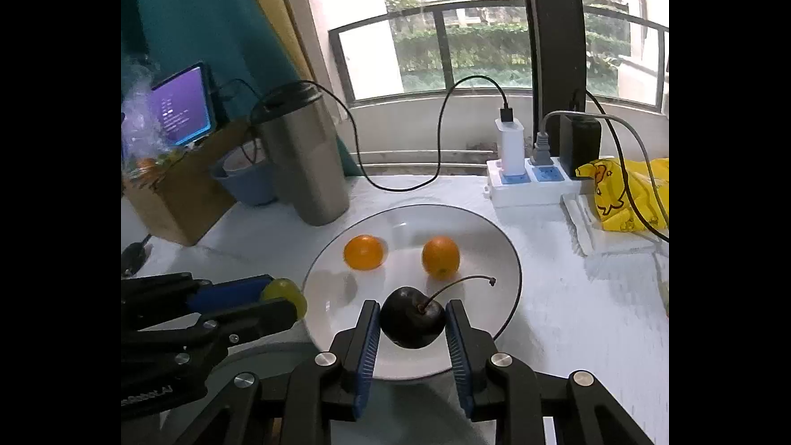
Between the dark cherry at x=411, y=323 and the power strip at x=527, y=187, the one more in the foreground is the dark cherry.
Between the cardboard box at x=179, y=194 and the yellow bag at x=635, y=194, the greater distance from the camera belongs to the cardboard box.
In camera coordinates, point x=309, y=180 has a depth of thirty centimetres.
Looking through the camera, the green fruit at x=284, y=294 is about fourteen centimetres away.
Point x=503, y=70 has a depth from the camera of one hundred forty-eight centimetres.
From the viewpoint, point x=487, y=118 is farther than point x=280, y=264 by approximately one hundred thirty-two centimetres.
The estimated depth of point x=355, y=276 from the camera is twenty-five centimetres.
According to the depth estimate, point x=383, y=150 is two hundred four centimetres from the camera.
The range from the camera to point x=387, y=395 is sixteen centimetres.
